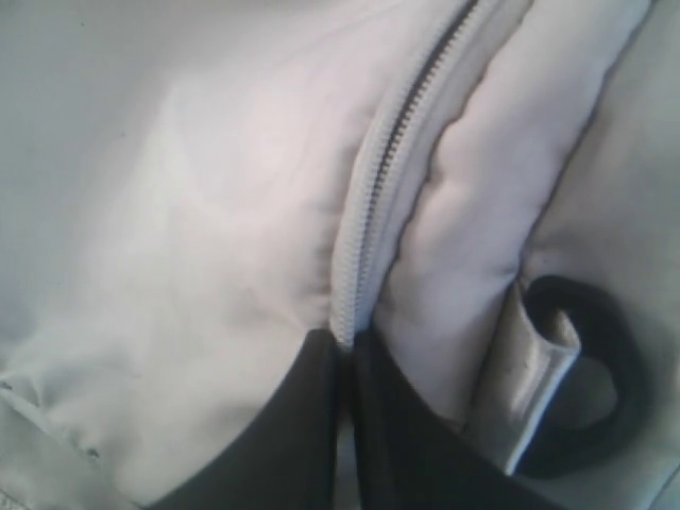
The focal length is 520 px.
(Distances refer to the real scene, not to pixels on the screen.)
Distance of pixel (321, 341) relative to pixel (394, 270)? Between pixel (394, 270) and pixel (321, 341), the distance is 22 millimeters.
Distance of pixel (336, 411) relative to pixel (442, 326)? Between pixel (442, 326) and pixel (336, 411), the distance is 34 millimeters.
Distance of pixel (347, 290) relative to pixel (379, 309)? Between pixel (379, 309) and pixel (347, 290), the distance is 11 millimeters.
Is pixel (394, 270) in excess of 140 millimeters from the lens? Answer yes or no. no
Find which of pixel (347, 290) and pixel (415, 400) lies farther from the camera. Comparing pixel (415, 400) and pixel (347, 290), the more distant object is pixel (347, 290).
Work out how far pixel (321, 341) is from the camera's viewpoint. In camera coordinates, pixel (321, 341) has a depth of 111 millimeters.
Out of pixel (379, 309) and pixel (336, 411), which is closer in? Of pixel (336, 411) and pixel (379, 309), the one nearer the lens is pixel (336, 411).
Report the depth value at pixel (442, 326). The camera sees pixel (442, 326) at a depth of 115 millimeters.
